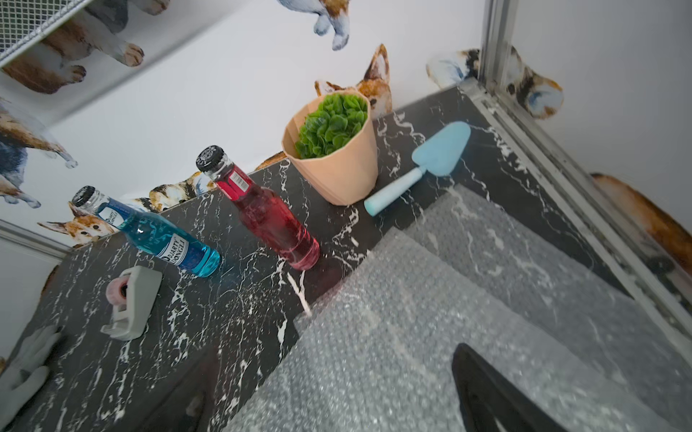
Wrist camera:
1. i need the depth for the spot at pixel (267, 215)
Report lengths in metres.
It's roughly 0.286 metres from the lens.
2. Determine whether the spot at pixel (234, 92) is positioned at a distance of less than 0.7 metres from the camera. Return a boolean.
true
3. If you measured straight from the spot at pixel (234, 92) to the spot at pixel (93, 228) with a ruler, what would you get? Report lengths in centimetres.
That's roughly 58.5 centimetres.
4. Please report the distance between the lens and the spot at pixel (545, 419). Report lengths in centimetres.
I'd say 6.2 centimetres.
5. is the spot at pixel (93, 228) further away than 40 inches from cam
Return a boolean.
false
